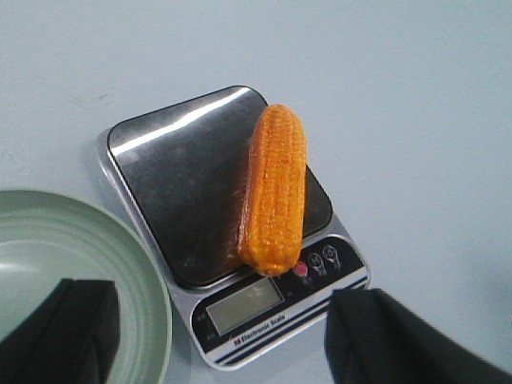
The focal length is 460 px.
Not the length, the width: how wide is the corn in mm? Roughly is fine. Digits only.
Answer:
39
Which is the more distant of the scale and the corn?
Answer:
scale
